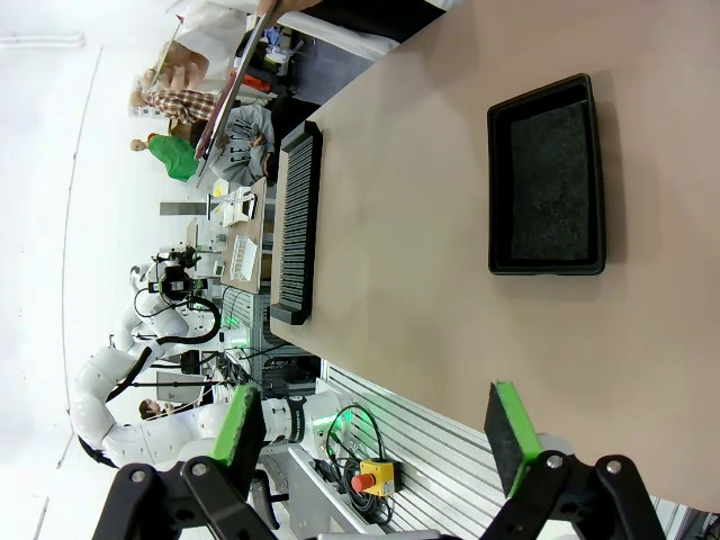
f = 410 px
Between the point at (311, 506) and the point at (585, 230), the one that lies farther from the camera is the point at (311, 506).
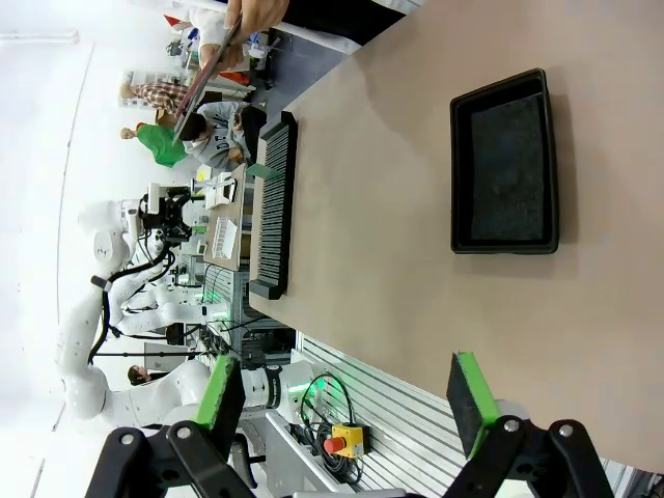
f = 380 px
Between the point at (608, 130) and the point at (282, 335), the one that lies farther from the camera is the point at (282, 335).
